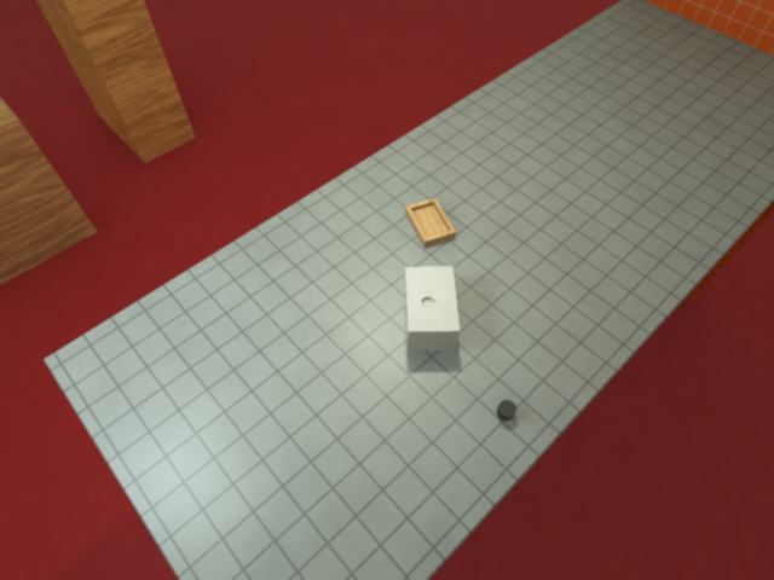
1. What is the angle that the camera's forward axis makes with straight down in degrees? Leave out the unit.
34
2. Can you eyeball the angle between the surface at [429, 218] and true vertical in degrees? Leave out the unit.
90
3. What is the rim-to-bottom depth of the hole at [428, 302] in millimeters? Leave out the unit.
5
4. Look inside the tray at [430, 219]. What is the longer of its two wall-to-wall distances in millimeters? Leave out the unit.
64
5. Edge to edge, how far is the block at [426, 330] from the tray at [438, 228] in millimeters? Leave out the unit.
73
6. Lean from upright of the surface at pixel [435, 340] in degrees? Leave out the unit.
0
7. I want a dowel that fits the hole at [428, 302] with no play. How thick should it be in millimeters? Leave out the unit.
18
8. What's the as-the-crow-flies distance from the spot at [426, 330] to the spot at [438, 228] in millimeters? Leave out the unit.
212
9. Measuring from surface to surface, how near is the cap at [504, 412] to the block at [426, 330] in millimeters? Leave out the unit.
91
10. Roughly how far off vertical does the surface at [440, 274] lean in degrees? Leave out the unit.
90
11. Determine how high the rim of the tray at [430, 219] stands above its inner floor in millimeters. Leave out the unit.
8
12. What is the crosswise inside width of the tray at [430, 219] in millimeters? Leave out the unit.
39
